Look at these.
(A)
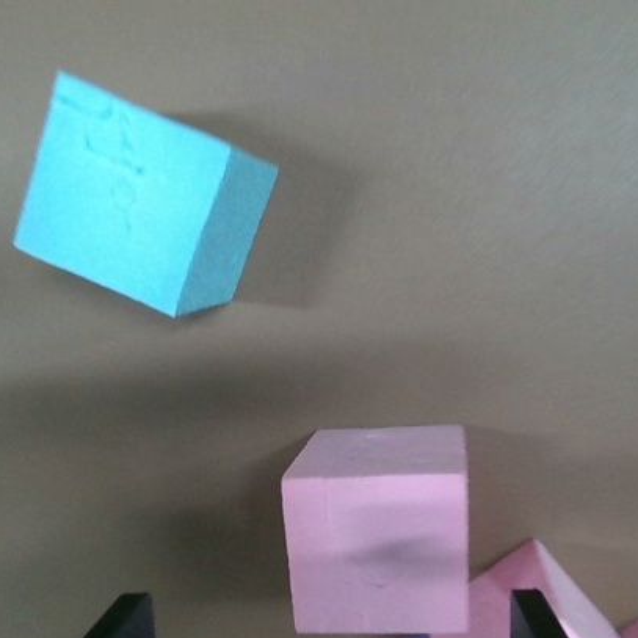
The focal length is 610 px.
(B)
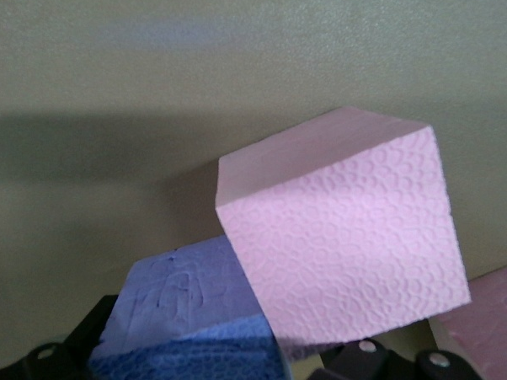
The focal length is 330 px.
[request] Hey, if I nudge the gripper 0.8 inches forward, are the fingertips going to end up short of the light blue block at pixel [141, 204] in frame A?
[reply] yep
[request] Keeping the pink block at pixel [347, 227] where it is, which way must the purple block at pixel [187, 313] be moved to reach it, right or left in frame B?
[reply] right
